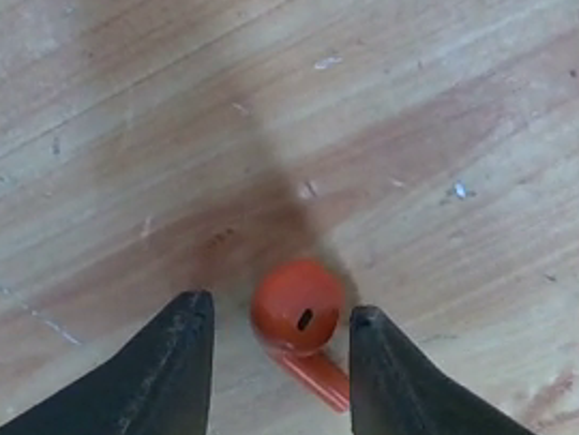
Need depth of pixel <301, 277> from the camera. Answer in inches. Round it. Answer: roughly 6in
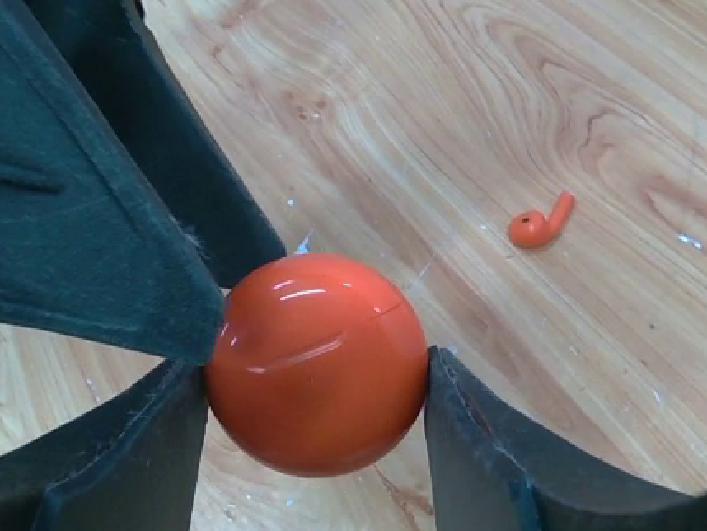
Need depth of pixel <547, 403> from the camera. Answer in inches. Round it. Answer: roughly 9in
